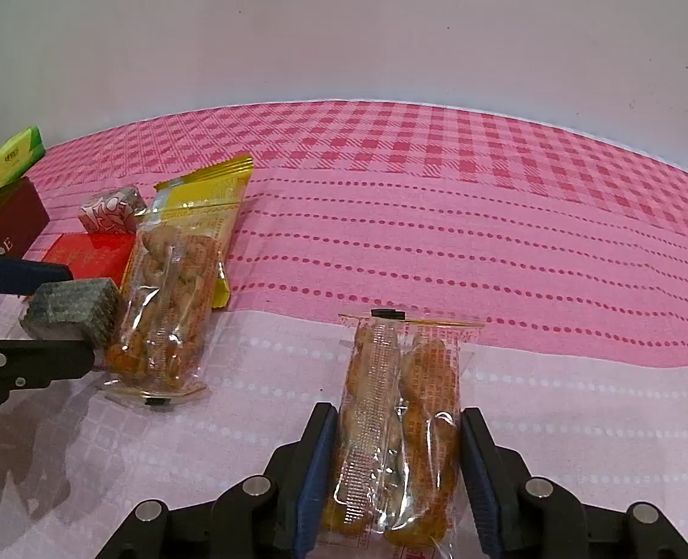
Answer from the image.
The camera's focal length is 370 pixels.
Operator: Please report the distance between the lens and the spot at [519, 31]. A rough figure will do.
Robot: 11 inches.
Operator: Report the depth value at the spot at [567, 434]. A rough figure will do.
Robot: 4 inches.
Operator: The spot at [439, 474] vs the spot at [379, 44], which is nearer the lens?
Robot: The spot at [439, 474].
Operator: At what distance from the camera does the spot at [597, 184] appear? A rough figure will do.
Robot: 9 inches.
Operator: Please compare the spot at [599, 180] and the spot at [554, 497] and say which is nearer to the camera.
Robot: The spot at [554, 497].
